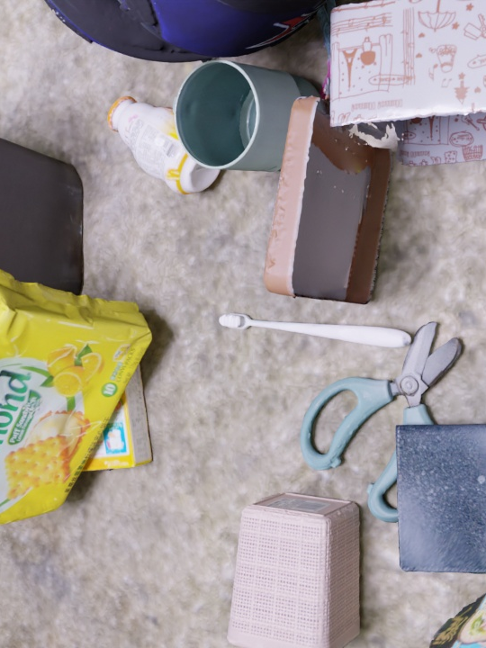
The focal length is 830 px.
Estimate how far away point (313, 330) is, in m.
0.693
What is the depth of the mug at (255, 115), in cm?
67.4
